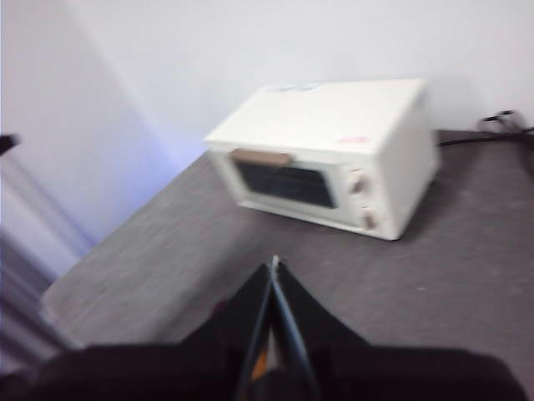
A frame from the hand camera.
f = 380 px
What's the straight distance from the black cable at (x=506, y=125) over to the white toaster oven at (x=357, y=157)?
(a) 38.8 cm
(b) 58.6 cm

(a)

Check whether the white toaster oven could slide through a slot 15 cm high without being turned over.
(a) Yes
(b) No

(b)

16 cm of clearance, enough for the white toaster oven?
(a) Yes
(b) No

(b)

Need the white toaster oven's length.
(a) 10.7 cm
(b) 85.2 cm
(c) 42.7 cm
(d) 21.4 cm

(c)

